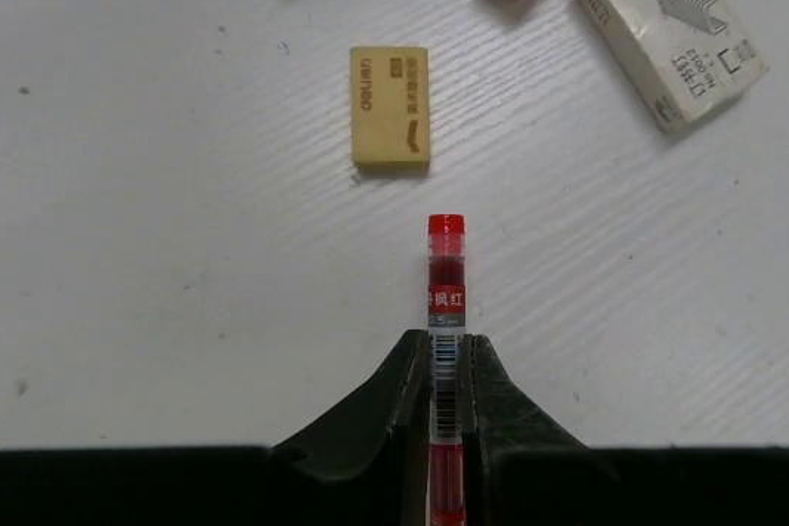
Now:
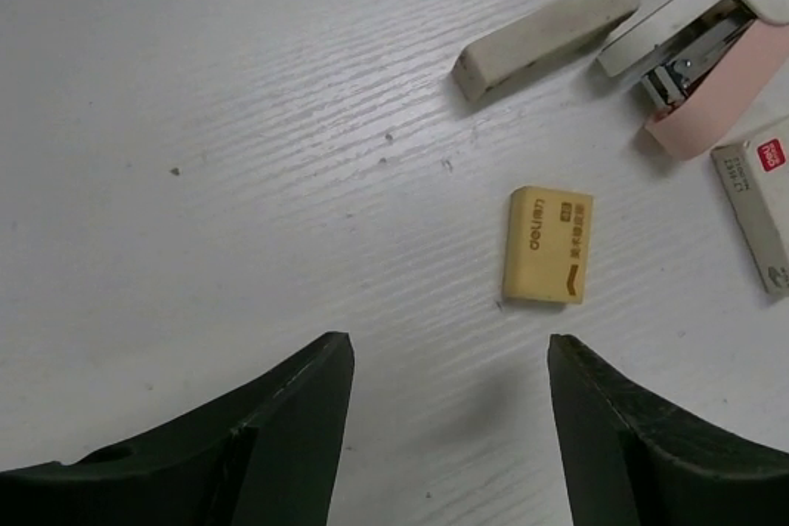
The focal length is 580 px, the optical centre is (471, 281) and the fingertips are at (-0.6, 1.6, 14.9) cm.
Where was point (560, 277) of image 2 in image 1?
[399, 134]
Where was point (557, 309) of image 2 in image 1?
[419, 176]
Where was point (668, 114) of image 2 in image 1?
out of view
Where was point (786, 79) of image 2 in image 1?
out of view
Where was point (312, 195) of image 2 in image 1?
[154, 97]
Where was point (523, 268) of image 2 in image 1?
[358, 130]
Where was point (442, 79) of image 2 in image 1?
out of view
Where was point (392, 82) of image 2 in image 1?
out of view
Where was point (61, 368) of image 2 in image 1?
out of view
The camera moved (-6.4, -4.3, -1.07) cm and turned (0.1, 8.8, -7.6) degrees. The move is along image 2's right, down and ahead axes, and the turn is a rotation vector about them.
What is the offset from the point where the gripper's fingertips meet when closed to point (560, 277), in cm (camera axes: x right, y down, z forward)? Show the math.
Same point in image 1: (399, 134)
Lens distortion: small
With the camera's turn undone = (399, 134) rotated by (-0.1, -8.8, 7.6) degrees = (327, 116)
Parallax in x = 327 - 560 = -233 px
Pixels from centre = 327 - 471 = -144 px
Depth = (focal length · move right - pixels from centre · move ahead) / parallax = (580 · (-6.4) - (-144) · (-1.07)) / (-233) = (-3712 - 154.08) / (-233) = -3866.08 / (-233) = 16.6 cm
Right of the camera = (x - centre x) · depth / focal length = (560 - 471) · 16.6 / 580 = 2.5 cm
Down from the camera = (y - centre y) · depth / focal length = (277 - 281) · 16.6 / 580 = -0.1 cm
From the fingertips = (right, down, depth) - fingertips = (2.5, -0.1, 16.6) - (-0.6, 1.6, 14.9) = (3.1, -1.7, 1.7) cm
If I closed now, would that point be between the fingertips? no
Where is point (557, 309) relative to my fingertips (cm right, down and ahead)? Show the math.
Same point in image 1: (419, 176)
Lens distortion: small
With the camera's turn undone = (419, 176) rotated by (-0.1, -8.8, 7.6) degrees = (342, 162)
Parallax in x = 342 - 557 = -215 px
Pixels from centre = 342 - 471 = -129 px
Depth = (focal length · move right - pixels from centre · move ahead) / parallax = (580 · (-6.4) - (-129) · (-1.07)) / (-215) = (-3712 - 138.03) / (-215) = -3850.03 / (-215) = 17.9 cm
Right of the camera = (x - centre x) · depth / focal length = (557 - 471) · 17.9 / 580 = 2.7 cm
Down from the camera = (y - centre y) · depth / focal length = (309 - 281) · 17.9 / 580 = 0.9 cm
From the fingertips = (right, down, depth) - fingertips = (2.7, 0.9, 17.9) - (-0.6, 1.6, 14.9) = (3.3, -0.7, 3.0) cm
If I closed now, would that point be between the fingertips? no
